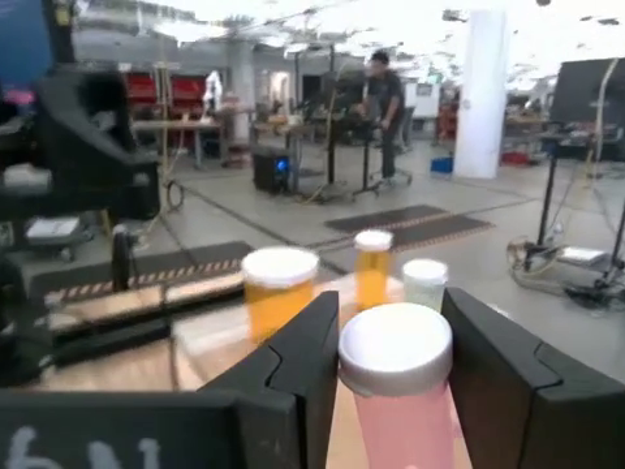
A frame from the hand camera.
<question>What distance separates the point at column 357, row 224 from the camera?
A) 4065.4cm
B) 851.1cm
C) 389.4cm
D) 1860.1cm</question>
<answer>C</answer>
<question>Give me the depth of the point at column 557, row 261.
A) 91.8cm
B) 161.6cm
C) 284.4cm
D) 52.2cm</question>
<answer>C</answer>
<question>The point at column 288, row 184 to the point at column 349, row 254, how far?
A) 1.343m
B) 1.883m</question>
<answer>B</answer>
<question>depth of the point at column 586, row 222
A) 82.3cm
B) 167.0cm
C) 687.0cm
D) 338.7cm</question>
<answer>D</answer>
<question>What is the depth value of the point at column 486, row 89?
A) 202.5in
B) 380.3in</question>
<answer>A</answer>
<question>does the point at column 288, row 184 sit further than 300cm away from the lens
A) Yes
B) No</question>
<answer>A</answer>
